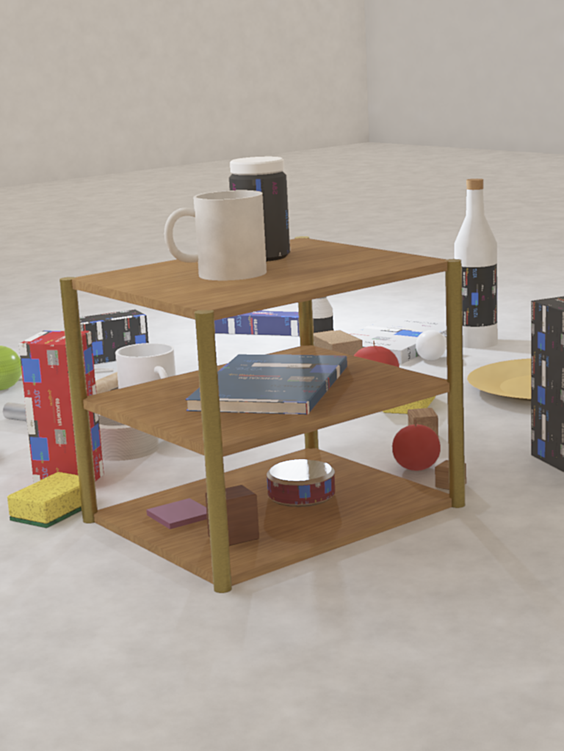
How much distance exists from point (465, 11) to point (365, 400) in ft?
14.88

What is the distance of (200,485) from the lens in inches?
67.65

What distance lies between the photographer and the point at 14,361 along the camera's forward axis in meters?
2.25

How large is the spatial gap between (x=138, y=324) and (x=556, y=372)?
3.141 feet

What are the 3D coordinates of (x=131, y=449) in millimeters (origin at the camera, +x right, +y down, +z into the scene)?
(-213, 106, 1868)

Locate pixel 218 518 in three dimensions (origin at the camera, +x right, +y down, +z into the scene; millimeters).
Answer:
(-67, 151, 1394)

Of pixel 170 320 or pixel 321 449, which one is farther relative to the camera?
pixel 170 320

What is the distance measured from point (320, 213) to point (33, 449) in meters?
2.50

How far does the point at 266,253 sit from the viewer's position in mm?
1598

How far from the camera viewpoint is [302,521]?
157.7 cm

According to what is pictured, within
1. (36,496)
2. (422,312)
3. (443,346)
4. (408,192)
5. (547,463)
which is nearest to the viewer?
(36,496)

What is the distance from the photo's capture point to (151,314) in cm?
281.2

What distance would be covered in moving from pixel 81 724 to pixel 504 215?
296.3cm

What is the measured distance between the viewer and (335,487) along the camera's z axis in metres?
1.68

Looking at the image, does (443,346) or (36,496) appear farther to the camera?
(443,346)

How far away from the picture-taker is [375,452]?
184.8cm

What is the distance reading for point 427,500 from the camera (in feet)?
5.32
